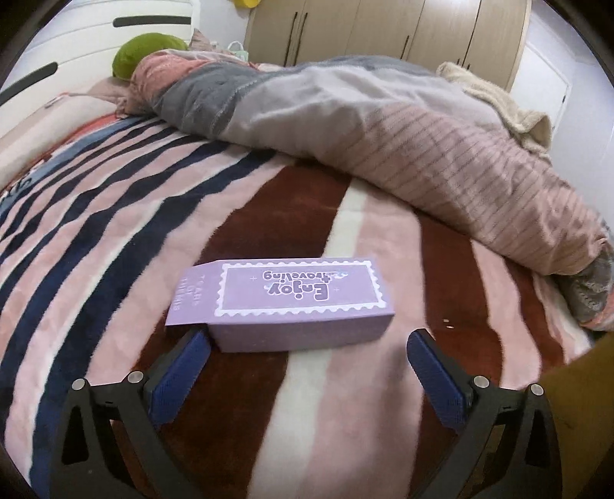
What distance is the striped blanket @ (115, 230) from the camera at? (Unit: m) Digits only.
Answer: 0.15
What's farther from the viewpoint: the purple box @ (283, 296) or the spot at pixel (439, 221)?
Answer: spot at pixel (439, 221)
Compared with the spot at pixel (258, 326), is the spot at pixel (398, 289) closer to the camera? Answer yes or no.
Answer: no
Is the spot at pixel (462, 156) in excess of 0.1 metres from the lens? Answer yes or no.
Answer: yes
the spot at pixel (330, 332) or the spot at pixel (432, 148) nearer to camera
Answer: spot at pixel (330, 332)
